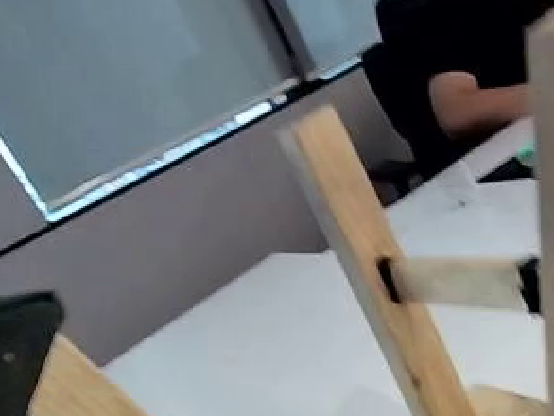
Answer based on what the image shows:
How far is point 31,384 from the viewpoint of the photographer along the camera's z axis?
8.6cm

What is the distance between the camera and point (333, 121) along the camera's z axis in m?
0.326

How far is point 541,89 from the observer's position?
0.648 ft

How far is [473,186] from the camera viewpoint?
0.907m

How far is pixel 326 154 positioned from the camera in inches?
12.57

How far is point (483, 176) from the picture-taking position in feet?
3.073

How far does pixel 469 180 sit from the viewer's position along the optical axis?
3.118ft
